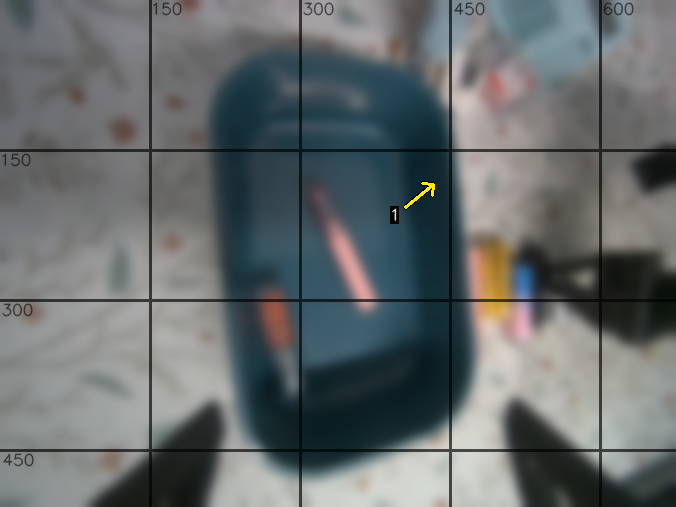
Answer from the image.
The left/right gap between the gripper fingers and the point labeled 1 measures 0.060 metres right.
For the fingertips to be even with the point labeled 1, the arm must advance 0.171 metres.
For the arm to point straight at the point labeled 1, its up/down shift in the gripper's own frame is 0.030 metres up.
